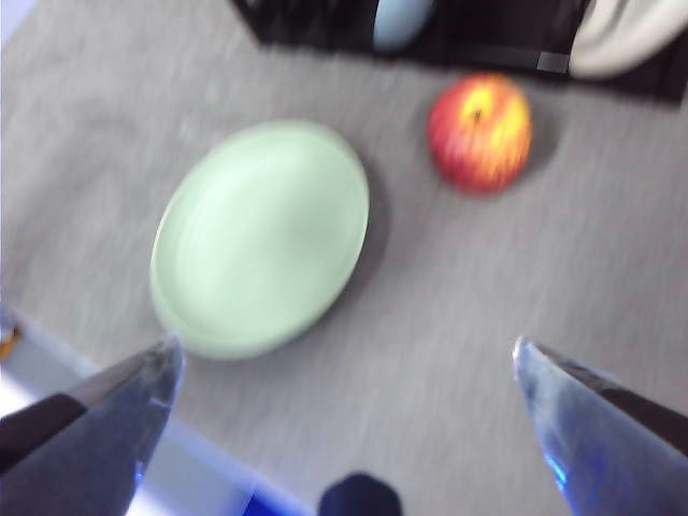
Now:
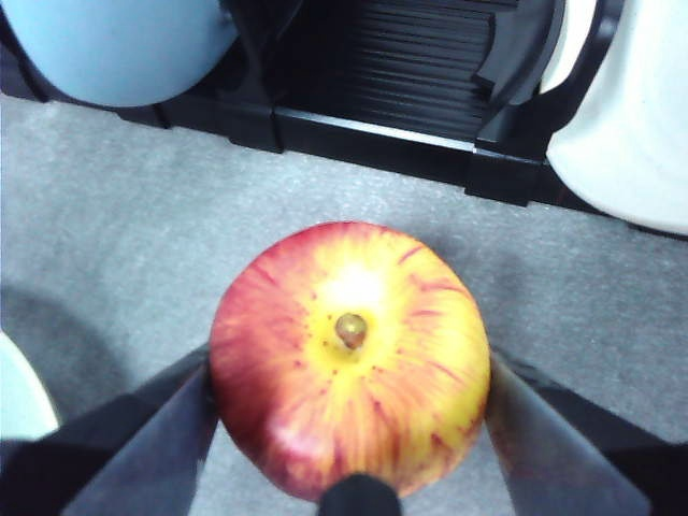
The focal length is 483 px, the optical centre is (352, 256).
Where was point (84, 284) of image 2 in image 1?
[355, 133]
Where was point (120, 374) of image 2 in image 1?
[373, 166]
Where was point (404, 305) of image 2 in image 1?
[493, 101]
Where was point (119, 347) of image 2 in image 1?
[372, 156]
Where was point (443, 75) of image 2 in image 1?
[530, 33]
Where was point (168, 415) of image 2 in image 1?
on the gripper
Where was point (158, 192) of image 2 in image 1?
[387, 95]
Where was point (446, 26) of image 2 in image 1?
[535, 9]
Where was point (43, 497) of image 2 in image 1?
on the gripper
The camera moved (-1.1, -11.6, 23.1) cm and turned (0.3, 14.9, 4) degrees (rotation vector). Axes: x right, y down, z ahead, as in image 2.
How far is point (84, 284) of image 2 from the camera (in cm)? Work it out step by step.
Same point in image 1: (355, 133)
Lens distortion: small
Without the rotation = (355, 133) rotated by (-0.3, -14.9, -4) degrees = (218, 136)
Parallax in y = 136 - 284 = -148 px
Pixels from centre = 136 - 256 = -120 px
Depth = (focal length × move down - pixels from centre × move ahead) / parallax = (483 × (-11.6) - (-120) × 23.1) / (-148) = (-5602.8 - (-2772)) / (-148) = -2830.8 / (-148) = 19.1 cm
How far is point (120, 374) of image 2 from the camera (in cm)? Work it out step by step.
Same point in image 1: (373, 166)
Lens distortion: small
Without the rotation = (373, 166) rotated by (-0.3, -14.9, -4) degrees = (239, 170)
Parallax in y = 170 - 374 = -204 px
Pixels from centre = 170 - 256 = -86 px
Depth = (focal length × move down - pixels from centre × move ahead) / parallax = (483 × (-11.6) - (-86) × 23.1) / (-204) = (-5602.8 - (-1986.6)) / (-204) = -3616.2 / (-204) = 17.7 cm
